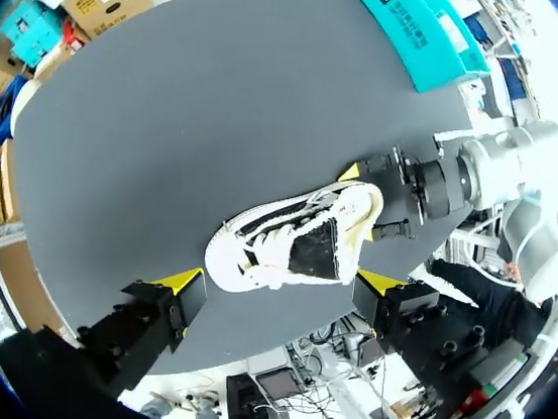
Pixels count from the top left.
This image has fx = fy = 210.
[request] Which of the shoe at (294, 244) and point (366, 41) is at the front, depth-wise?
[reply] the shoe at (294, 244)
[request] Are the camera and point (212, 39) separated by more than 20 inches? Return a boolean.
[reply] false
[request] Estimate the distance between the camera and point (259, 251). (Unit: inches)
[reply] 8.9 inches
[request] what depth is point (160, 194) at
(Unit: inches)
[reply] 10.6 inches
[request] Point (160, 68) is less than 6 inches from camera, true? Return a boolean.
[reply] false
[request] Estimate the distance between the camera and point (232, 262). (Unit: inches)
[reply] 9.6 inches
[request] What's the camera depth reading for point (289, 190) in inches?
[reply] 12.0 inches
[request] Distance, the shoe at (294, 244) to point (212, 39) in inches?
[reply] 13.3 inches
